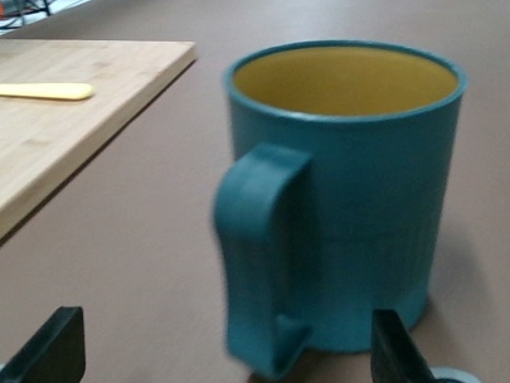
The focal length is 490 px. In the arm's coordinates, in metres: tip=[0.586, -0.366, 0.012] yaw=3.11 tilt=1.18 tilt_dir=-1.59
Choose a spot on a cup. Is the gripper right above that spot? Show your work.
Cup: at (358, 190)
Where the gripper would land: (234, 358)
Gap right in the picture ≈ 0.041 m
Gap up in the picture ≈ 0.001 m
Picture right, in the arm's axes = (cos(yaw), sin(yaw)) = (cos(3.11), sin(3.11)) = (-1.000, 0.032)
Picture up, in the arm's axes = (-sin(yaw), cos(yaw)) = (-0.032, -1.000)
Move = gap right × picture right + gap up × picture up = 0.041 × (-1.000, 0.032) + 0.001 × (-0.032, -1.000) = (-0.041, 0.000) m
Goal = tip + move = (0.586, -0.366) + (-0.041, 0.000) = (0.545, -0.366) m
Distance to move = √((-0.041)² + 0.000²) = 0.041 m
Lined up (within 0.02 m)? 0.041 ≥ 0.02, so no
